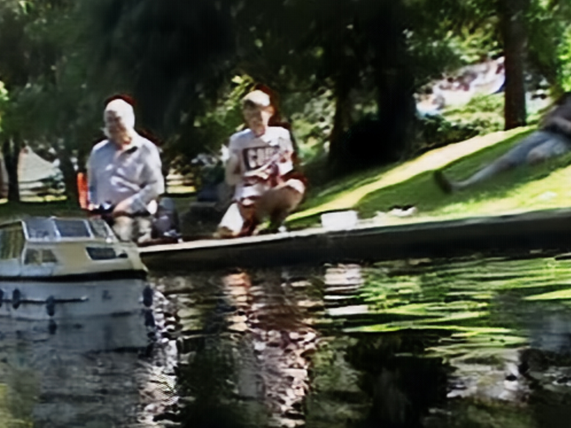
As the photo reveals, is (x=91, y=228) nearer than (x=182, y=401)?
No

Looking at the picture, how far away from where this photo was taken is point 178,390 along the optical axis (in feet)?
9.88

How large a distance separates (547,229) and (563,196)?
375 centimetres

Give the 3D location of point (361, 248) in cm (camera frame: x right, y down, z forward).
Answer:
(38, 18, 714)

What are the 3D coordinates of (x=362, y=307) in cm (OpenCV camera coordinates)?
(25, 31, 467)

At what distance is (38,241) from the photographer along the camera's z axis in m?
5.00

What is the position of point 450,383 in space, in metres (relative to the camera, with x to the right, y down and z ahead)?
(0.34, 0.35, 2.89)

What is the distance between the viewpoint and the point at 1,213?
2853 centimetres

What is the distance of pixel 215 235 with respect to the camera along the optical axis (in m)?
8.64

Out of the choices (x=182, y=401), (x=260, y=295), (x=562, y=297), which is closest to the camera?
(x=182, y=401)

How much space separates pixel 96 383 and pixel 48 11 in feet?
66.1

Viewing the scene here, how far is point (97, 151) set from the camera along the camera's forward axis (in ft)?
22.1

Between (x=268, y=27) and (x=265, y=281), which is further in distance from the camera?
(x=268, y=27)

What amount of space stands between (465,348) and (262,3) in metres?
13.7

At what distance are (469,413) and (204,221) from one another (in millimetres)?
11122

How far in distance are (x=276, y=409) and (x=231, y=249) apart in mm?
4640

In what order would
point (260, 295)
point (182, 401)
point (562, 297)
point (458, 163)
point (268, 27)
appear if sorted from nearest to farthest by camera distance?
point (182, 401) → point (562, 297) → point (260, 295) → point (458, 163) → point (268, 27)

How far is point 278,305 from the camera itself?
4917mm

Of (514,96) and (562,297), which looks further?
(514,96)

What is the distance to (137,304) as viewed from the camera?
4783 millimetres

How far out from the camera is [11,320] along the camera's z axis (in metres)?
5.11

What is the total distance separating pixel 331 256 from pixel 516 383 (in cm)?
437

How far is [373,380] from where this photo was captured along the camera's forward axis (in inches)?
118
